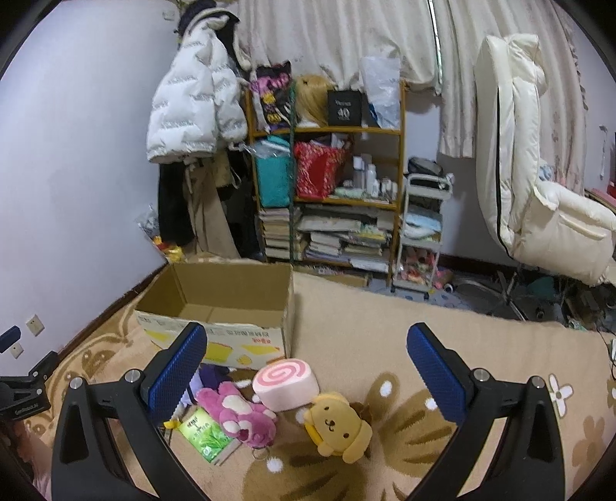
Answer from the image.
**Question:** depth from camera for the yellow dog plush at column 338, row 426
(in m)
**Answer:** 0.229

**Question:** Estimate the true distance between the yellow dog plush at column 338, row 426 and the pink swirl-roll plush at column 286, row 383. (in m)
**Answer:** 0.085

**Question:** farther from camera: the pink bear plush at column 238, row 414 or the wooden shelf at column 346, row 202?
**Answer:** wooden shelf

